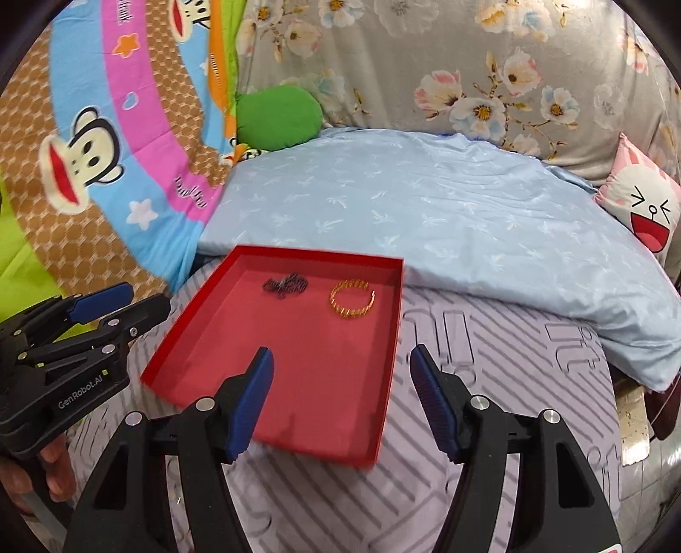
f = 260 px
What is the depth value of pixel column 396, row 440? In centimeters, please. 20.6 cm.
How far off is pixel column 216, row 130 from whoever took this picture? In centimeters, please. 58.6 cm.
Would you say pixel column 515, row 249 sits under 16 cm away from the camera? Nope.
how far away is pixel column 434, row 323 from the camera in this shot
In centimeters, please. 30.3 cm.
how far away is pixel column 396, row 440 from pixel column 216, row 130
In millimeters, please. 797 mm.
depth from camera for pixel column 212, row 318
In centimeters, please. 32.3 cm.
